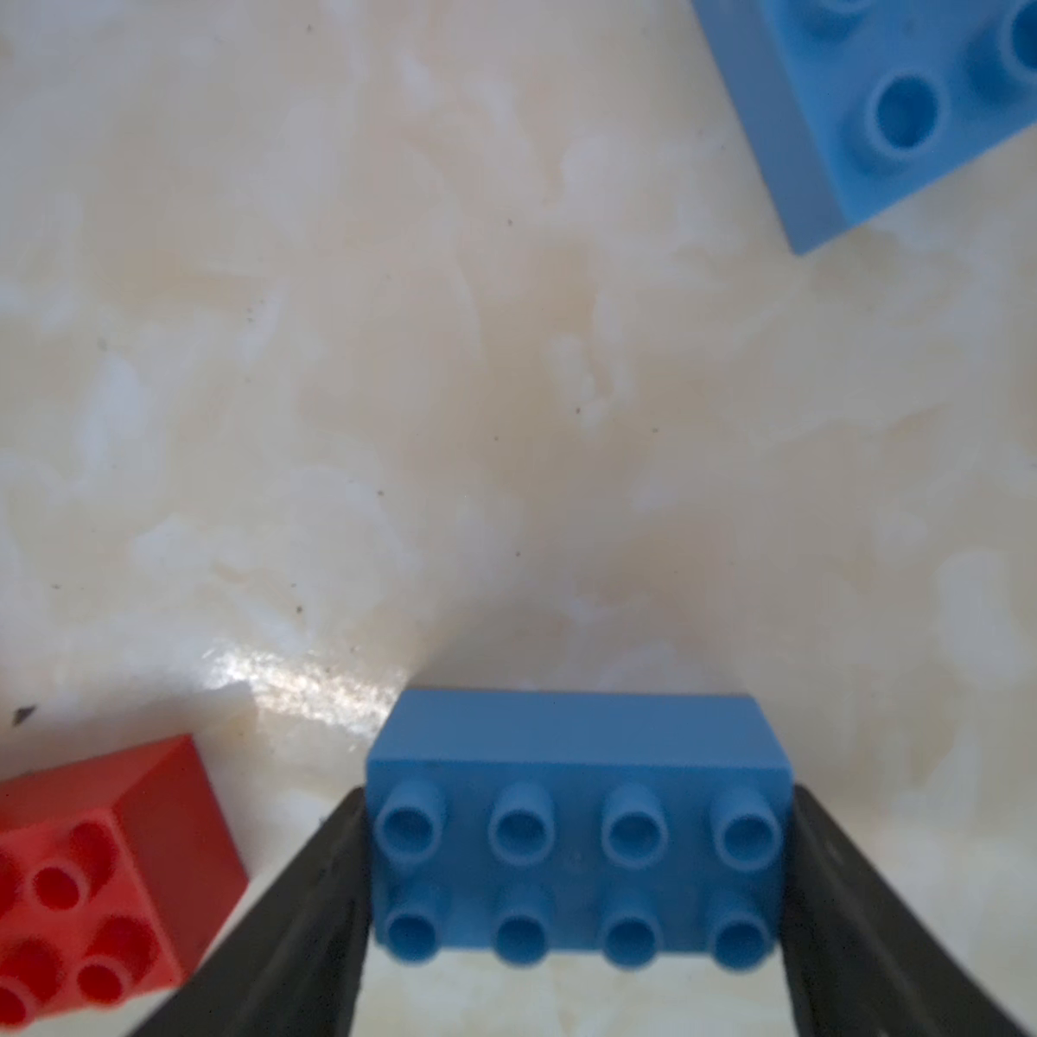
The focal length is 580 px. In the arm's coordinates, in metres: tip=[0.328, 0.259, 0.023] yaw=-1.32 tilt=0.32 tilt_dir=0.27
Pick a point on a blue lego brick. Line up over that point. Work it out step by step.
Blue lego brick: at (580, 823)
Going straight down, the gripper lands at: (580, 833)
Offset right in the picture ≈ 0.000 m
Offset up in the picture ≈ 0.008 m
Picture right, in the arm's axes = (cos(yaw), sin(yaw)) = (cos(-1.32), sin(-1.32)) = (0.248, -0.969)
Picture up, in the arm's axes = (-sin(yaw), cos(yaw)) = (0.969, 0.248)
Move = offset right × picture right + offset up × picture up = 0.000 × (0.248, -0.969) + 0.008 × (0.969, 0.248) = (0.008, 0.002) m
Target = tip + move = (0.328, 0.259) + (0.008, 0.002) = (0.336, 0.261) m
Distance to move = √(0.008² + 0.002²) = 0.008 m
Lined up before the move (within 0.02 m)? 0.008 < 0.02, so yes
